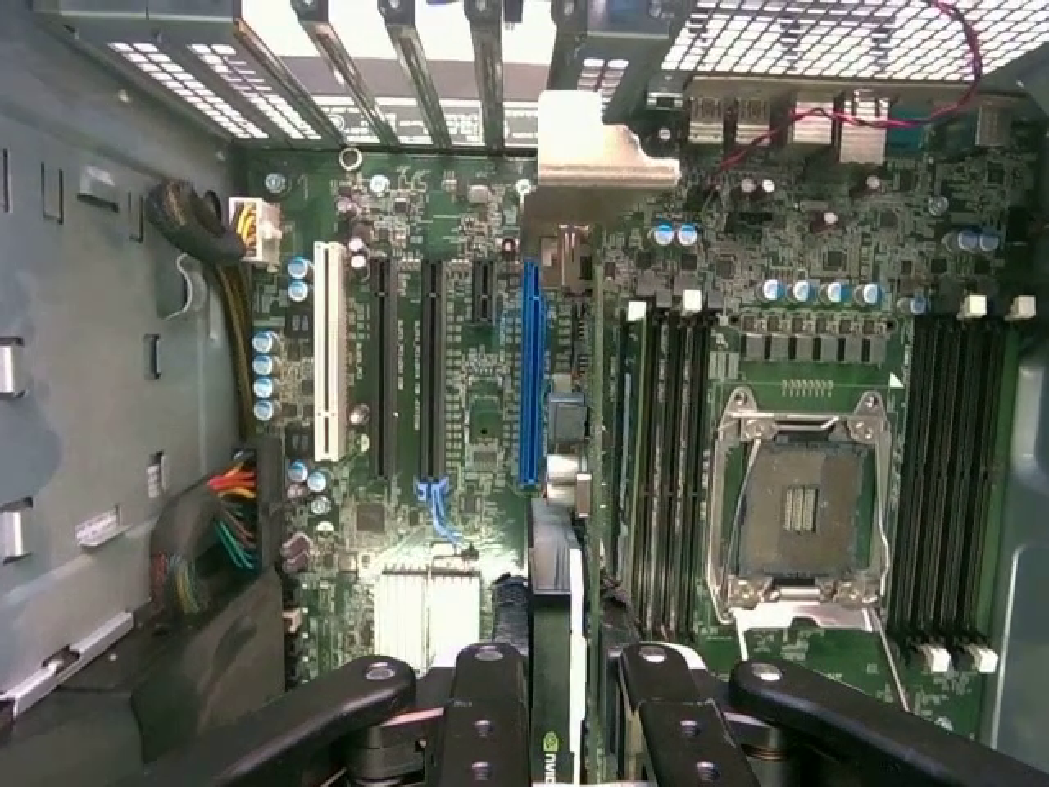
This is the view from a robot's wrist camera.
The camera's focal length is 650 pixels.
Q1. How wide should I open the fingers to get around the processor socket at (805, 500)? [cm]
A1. Maybe 7 cm.

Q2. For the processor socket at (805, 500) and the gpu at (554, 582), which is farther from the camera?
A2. Probably the processor socket.

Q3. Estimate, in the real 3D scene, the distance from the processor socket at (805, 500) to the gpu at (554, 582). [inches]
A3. Close to 7 in.

